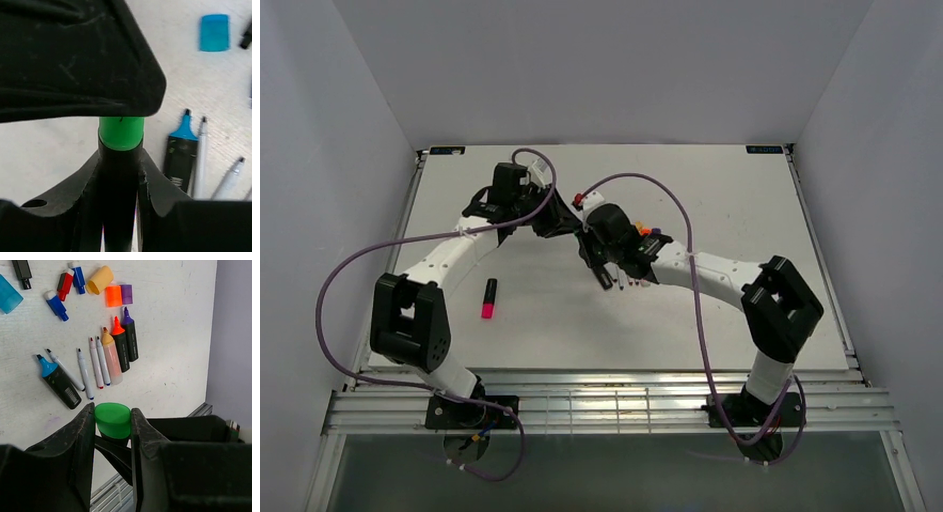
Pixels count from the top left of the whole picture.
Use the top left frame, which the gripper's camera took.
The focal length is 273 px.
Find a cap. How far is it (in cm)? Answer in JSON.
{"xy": [120, 132], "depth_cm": 10.0}
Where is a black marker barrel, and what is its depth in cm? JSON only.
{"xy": [119, 217], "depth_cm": 12.3}
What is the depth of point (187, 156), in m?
0.240
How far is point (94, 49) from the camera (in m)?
0.063
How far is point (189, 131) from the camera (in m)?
0.243
